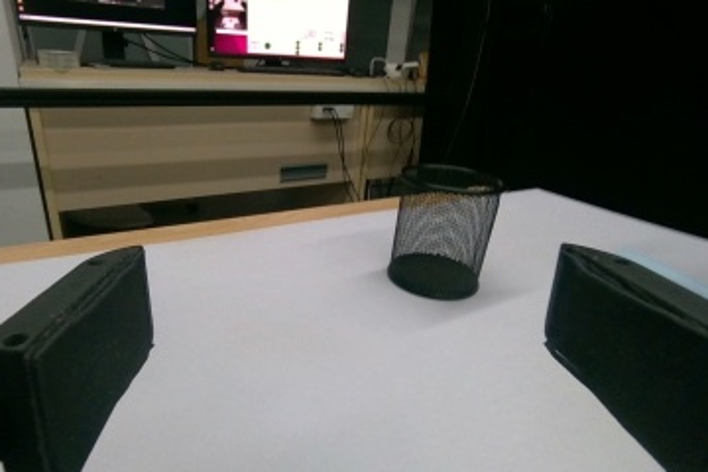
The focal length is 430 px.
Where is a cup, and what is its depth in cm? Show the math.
Location: (443, 231)
Edge pixels: (395, 222), (488, 241)
Apparent span = √((488 − 395)² + (241 − 222)²) = 95 px
True span ≈ 7.7 cm
Depth = focal length × true span ÷ apparent span = 430 × 7.7 ÷ 95 = 34.9 cm
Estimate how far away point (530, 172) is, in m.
1.535
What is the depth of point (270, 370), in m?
0.270
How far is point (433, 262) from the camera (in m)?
0.355
